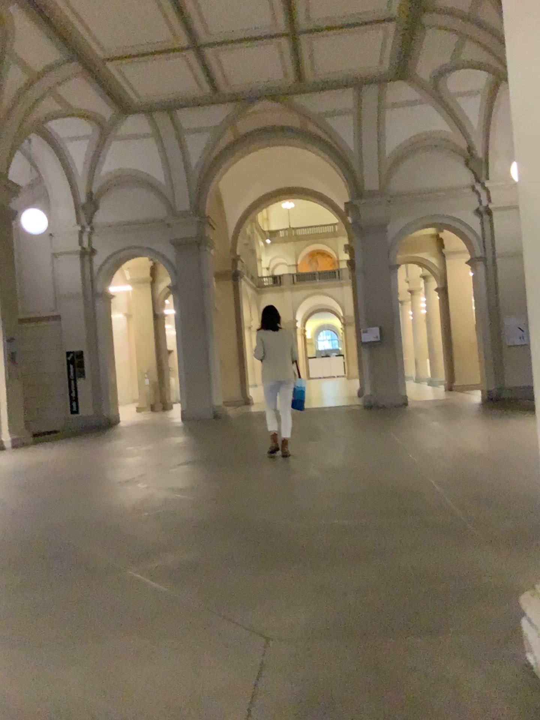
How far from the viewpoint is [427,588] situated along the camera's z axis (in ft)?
8.30

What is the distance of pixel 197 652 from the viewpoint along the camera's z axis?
2.12 meters

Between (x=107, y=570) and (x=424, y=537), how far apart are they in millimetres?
1701

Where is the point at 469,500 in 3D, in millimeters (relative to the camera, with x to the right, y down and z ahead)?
(1327, 954, 3990)

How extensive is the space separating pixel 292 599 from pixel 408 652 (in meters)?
0.65

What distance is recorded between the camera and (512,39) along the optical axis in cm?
179

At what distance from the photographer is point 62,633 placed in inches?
93.3

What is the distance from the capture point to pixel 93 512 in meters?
4.44

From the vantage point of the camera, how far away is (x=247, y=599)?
2568 millimetres

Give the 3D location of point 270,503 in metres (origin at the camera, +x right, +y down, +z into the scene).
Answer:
(-0.01, 1.06, 4.34)

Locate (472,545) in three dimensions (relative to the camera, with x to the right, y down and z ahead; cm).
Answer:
(103, 96, 305)

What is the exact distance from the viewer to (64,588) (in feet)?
9.45

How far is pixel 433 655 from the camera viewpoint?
1964 millimetres

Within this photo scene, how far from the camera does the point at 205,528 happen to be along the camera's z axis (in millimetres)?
3775

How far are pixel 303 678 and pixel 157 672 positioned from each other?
50 cm
